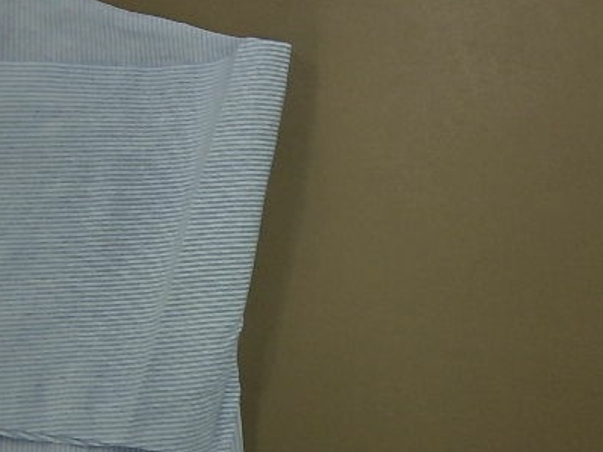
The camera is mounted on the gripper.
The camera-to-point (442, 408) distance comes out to 35.5 cm.
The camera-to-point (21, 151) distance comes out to 37.3 cm.
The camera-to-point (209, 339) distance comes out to 34.3 cm.
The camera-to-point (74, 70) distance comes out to 38.1 cm.
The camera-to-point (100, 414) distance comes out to 34.8 cm.
